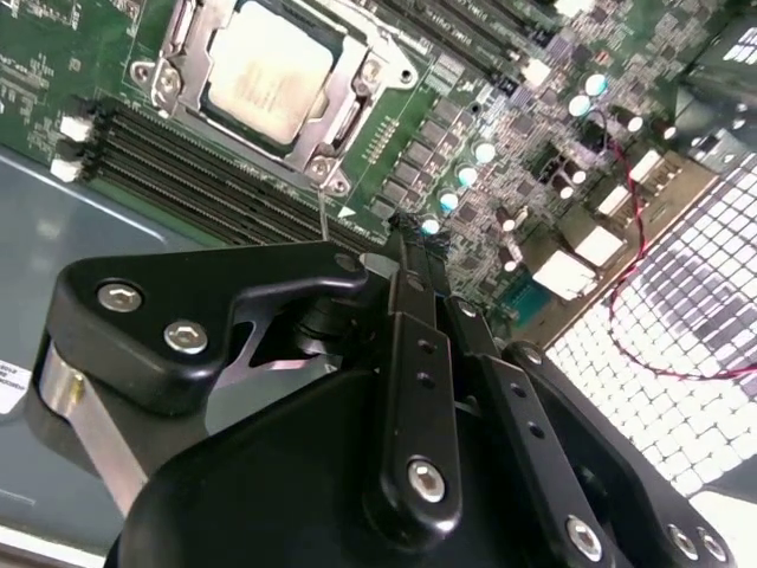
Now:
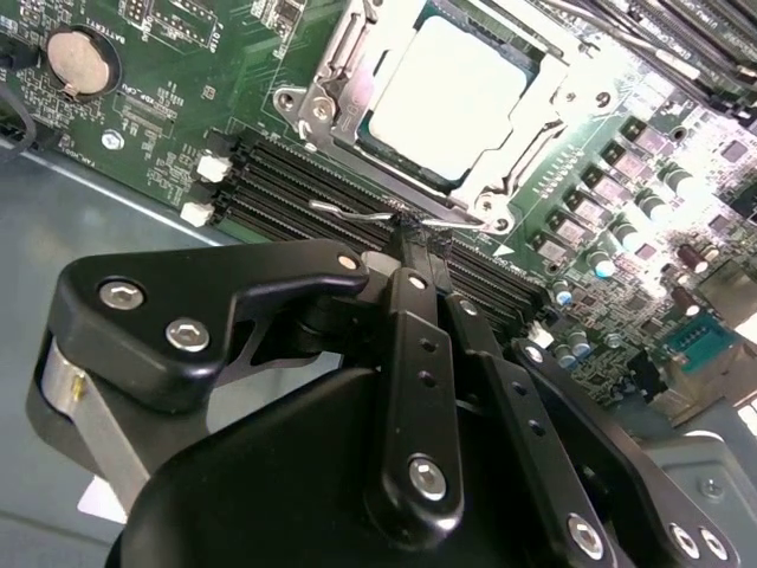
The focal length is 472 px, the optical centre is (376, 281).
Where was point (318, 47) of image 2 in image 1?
[162, 27]
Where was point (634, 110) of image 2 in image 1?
[435, 87]
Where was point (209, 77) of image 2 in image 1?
[74, 51]
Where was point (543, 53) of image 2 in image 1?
[343, 35]
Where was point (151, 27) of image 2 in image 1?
[19, 5]
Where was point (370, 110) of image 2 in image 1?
[208, 81]
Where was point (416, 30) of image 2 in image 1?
[237, 12]
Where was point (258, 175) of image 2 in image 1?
[123, 140]
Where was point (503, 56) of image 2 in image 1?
[312, 36]
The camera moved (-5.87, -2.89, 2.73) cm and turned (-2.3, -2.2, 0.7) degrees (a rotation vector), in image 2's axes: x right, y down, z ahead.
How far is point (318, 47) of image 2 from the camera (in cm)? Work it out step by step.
Match in image 1: (162, 27)
Lens distortion: small
Corrected for the turn = (162, 27) rotated by (2.3, 2.2, -0.7) degrees = (176, 9)
Shift in x = 176 - 318 = -142 px
Pixels from centre = 176 - 376 = -200 px
Depth = (focal length * move right - pixels from centre * move ahead) / shift = (472 * (-5.87) - (-200) * 2.73) / (-142) = (-2770.64 - (-546)) / (-142) = -2224.64 / (-142) = 15.7 cm
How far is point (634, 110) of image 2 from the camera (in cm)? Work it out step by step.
Match in image 1: (435, 87)
Lens distortion: small
Corrected for the turn = (435, 87) rotated by (2.3, 2.2, -0.7) degrees = (452, 62)
Shift in x = 452 - 634 = -182 px
Pixels from centre = 452 - 376 = 76 px
Depth = (focal length * move right - pixels from centre * move ahead) / shift = (472 * (-5.87) - 76 * 2.73) / (-182) = (-2770.64 - 207.48) / (-182) = -2978.12 / (-182) = 16.4 cm
